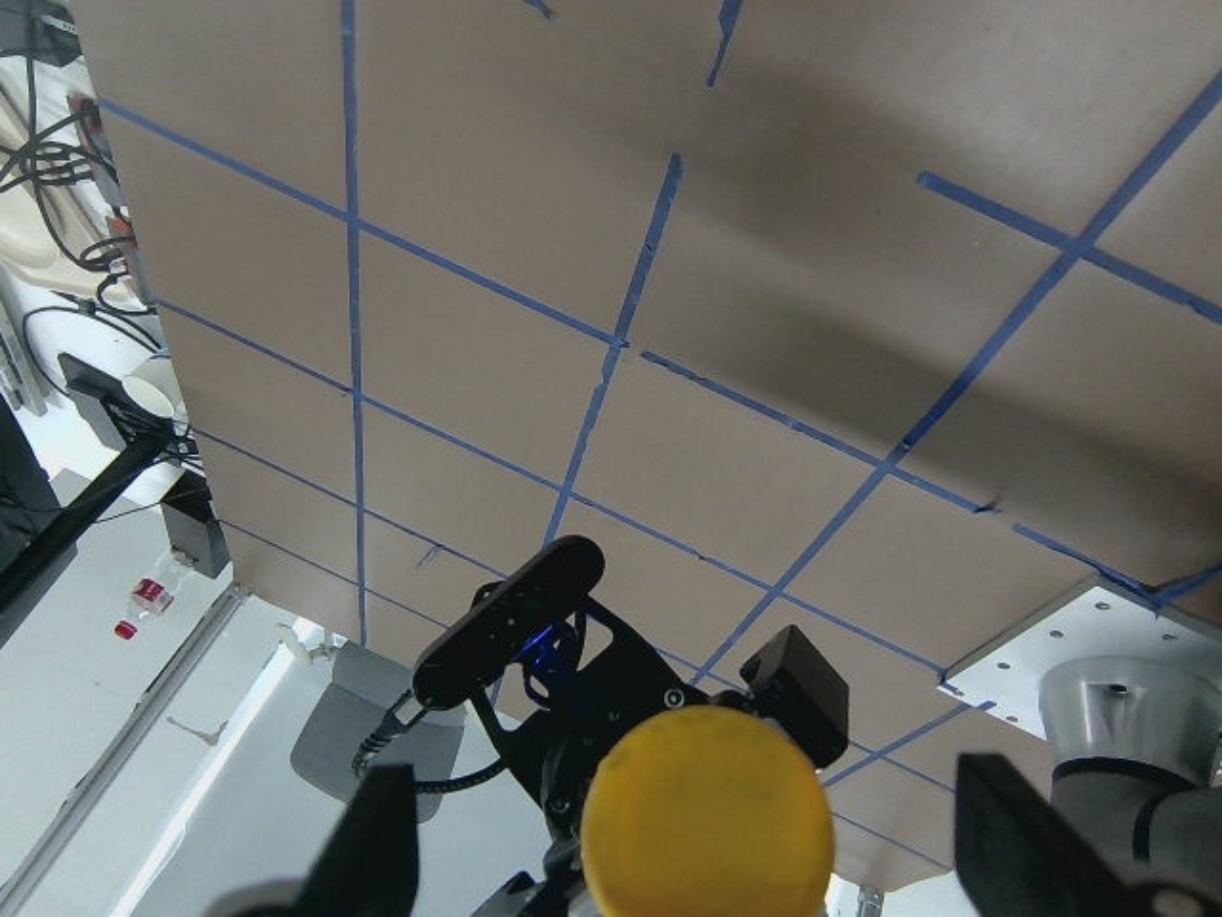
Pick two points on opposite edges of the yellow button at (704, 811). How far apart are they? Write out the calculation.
Physical size ≈ 6.0 cm
Endpoints: (585, 811), (829, 811)
Apparent size = 829 − 585 = 244 px
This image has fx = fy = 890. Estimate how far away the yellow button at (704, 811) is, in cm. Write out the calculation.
Depth = focal length × physical size ÷ apparent size = 890 × 6.0 ÷ 244 = 21.9 cm
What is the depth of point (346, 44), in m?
0.60
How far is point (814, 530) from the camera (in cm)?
81.5
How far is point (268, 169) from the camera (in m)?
0.72
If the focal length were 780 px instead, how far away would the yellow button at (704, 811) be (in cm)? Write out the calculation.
Depth = focal length × physical size ÷ apparent size = 780 × 6.0 ÷ 244 = 19.2 cm
